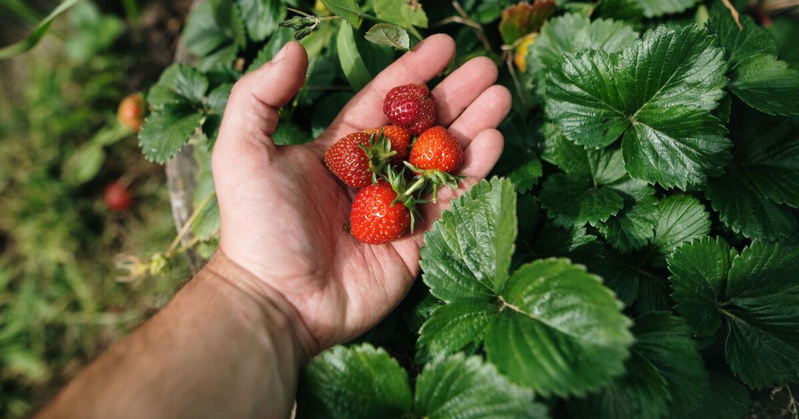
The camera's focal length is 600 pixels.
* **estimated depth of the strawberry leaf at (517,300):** 29.8 centimeters
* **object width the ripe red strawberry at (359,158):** 3.0 centimeters
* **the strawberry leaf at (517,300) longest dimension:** 11.3 centimeters
